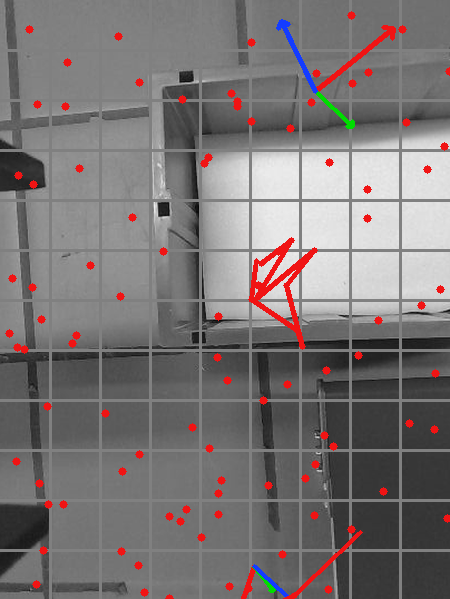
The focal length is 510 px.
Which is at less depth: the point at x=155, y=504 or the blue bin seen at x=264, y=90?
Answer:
The blue bin seen at x=264, y=90.
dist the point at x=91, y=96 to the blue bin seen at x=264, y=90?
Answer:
0.22 meters.
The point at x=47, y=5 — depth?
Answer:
0.54 meters.
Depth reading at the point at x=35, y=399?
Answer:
0.53 meters.
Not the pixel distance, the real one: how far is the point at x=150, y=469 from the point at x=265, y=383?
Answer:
0.15 meters.
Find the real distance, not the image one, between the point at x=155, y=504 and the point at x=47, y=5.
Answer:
0.53 meters.
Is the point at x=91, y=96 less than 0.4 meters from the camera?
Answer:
No.
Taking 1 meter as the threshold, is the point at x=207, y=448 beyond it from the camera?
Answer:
No.
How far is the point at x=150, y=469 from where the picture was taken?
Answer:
0.52 meters.
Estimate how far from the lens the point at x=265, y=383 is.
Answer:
0.51 meters.
